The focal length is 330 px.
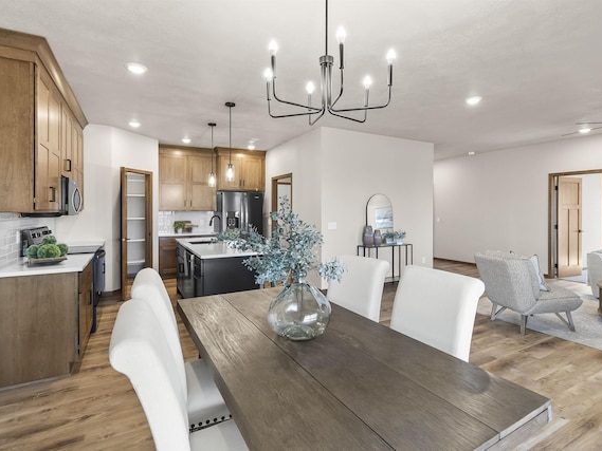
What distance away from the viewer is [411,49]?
8.75 ft

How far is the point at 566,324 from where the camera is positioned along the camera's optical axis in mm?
3653

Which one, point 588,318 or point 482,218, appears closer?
point 588,318

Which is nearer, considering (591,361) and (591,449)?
(591,449)

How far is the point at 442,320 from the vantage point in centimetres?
157

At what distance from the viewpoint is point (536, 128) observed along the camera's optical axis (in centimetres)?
521

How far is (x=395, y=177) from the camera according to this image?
5910 millimetres

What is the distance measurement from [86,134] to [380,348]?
205 inches

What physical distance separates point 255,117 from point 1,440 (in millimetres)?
3916

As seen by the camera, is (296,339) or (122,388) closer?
(296,339)

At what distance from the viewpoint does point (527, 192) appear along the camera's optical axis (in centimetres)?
660

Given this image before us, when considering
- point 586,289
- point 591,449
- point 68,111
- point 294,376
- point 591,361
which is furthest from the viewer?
point 586,289

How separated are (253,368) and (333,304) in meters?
0.89

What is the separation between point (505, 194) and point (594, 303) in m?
2.97

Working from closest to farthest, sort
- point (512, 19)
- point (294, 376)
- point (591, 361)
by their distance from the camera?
point (294, 376), point (512, 19), point (591, 361)

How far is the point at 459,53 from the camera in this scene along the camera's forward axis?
2746 millimetres

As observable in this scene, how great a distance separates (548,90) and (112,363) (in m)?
4.54

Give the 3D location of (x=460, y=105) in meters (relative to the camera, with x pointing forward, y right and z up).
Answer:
(4.07, 1.96, 1.48)

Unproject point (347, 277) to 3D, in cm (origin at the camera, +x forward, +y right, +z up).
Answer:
(222, 31, -35)

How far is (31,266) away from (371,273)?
273 centimetres

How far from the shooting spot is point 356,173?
543 centimetres

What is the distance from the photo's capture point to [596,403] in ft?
7.32

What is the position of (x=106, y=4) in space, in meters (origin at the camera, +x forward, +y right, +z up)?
(2.10, -1.23, 1.39)
